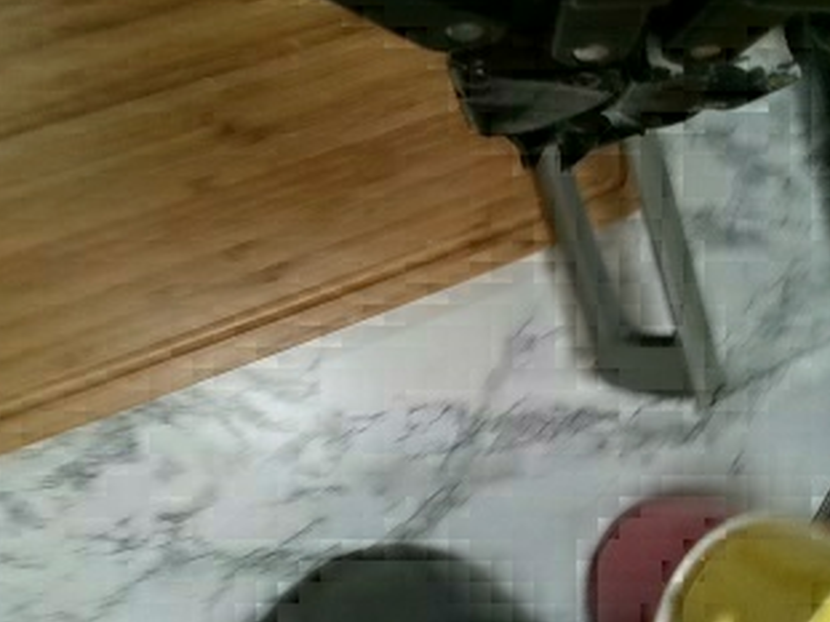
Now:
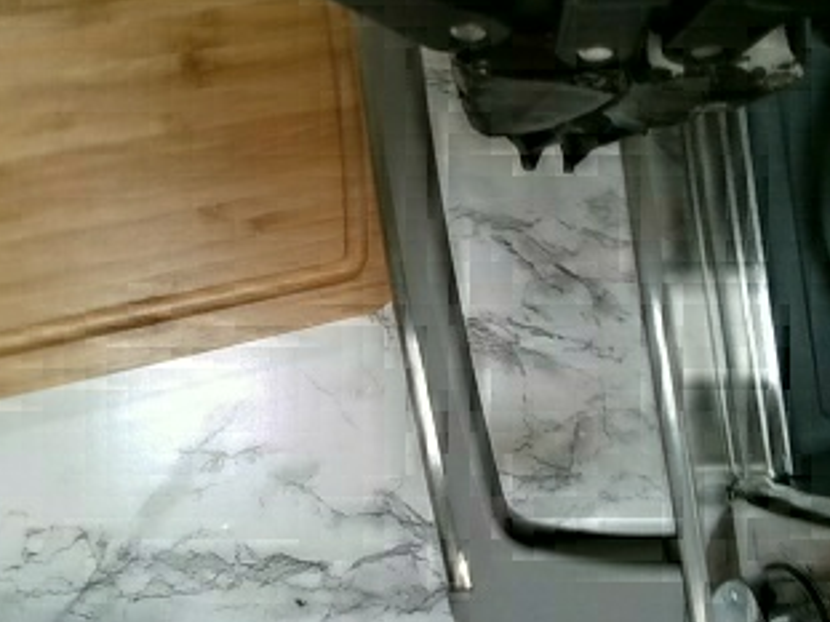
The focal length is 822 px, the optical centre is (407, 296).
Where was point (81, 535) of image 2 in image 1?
[446, 408]
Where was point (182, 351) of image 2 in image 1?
[509, 259]
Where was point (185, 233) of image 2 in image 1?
[498, 172]
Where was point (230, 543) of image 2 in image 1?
[546, 405]
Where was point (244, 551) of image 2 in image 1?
[556, 410]
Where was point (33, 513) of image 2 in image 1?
[410, 397]
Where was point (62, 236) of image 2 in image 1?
[416, 185]
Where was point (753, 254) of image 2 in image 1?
out of view
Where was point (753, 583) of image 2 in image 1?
out of view
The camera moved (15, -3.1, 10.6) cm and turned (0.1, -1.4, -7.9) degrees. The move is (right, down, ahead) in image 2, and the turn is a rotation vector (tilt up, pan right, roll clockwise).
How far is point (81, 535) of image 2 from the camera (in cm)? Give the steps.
Same point in image 1: (446, 408)
Lens distortion: small
Without the rotation = (446, 408) rotated by (-0.1, 1.4, 7.9) degrees = (450, 415)
Shift in x = 450 − 81 = 369 px
Pixels from centre = 450 − 407 = 43 px
Depth = (focal length × move right − pixels from centre × move ahead) / shift = (822 × 15 − 43 × 10.6) / 369 = (12330 − 455.8) / 369 = 11874.2 / 369 = 32.2 cm
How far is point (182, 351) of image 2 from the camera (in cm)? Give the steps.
Same point in image 1: (509, 259)
Lens distortion: small
Without the rotation = (509, 259) rotated by (-0.1, 1.4, 7.9) degrees = (533, 276)
Shift in x = 533 − 182 = 351 px
Pixels from centre = 533 − 407 = 126 px
Depth = (focal length × move right − pixels from centre × move ahead) / shift = (822 × 15 − 126 × 10.6) / 351 = (12330 − 1335.6) / 351 = 10994.4 / 351 = 31.3 cm
